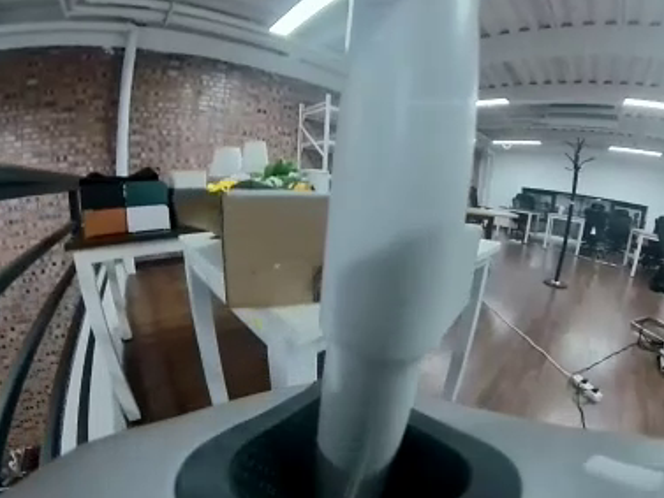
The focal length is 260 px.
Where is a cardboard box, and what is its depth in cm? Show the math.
Position in the image: (272, 233)
Endpoints: (249, 305), (251, 191)
Size in the image = sqrt((251 - 249)^2 + (305 - 191)^2) = 114 px
True size ≈ 12.7 cm
Distance from the camera = focal length * true size / size in the image = 260 * 12.7 / 114 = 29.0 cm
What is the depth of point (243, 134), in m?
2.737
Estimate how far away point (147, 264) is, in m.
2.520
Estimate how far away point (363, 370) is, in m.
0.059
